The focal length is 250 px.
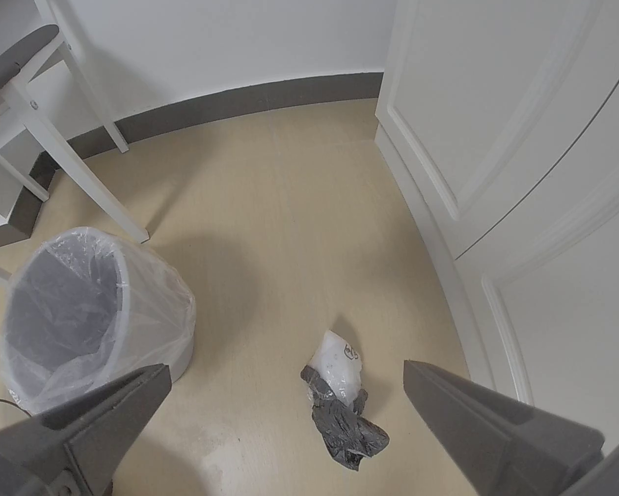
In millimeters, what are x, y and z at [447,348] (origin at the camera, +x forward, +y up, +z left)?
(436, -189, -263)

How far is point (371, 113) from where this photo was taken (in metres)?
0.719

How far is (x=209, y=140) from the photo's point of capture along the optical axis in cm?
65.6

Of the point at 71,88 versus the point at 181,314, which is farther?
the point at 71,88

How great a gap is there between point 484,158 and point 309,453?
1.687 feet

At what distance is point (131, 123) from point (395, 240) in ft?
2.622

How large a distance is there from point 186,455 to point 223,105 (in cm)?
85.0

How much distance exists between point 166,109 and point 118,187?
266 mm

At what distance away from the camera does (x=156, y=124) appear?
634mm

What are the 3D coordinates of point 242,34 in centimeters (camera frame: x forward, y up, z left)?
(49.5, 52.8, 15.4)

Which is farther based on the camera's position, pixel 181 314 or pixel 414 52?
pixel 414 52

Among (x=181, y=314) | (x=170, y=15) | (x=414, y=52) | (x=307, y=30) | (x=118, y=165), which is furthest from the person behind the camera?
(x=118, y=165)

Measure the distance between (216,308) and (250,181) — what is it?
1.016 ft

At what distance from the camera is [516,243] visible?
27.1cm

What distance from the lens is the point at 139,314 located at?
0.228 m

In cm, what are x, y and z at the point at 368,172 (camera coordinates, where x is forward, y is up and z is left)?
(61.2, 18.6, -14.9)

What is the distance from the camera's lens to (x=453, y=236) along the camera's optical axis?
40.3 centimetres

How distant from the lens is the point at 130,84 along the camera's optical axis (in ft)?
1.659

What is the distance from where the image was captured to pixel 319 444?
36.2 cm

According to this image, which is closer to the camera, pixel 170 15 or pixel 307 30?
pixel 170 15

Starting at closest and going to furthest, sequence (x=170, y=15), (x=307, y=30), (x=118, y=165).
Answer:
(x=170, y=15) < (x=307, y=30) < (x=118, y=165)

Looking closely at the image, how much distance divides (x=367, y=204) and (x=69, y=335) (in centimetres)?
61.7

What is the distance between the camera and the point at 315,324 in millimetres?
452
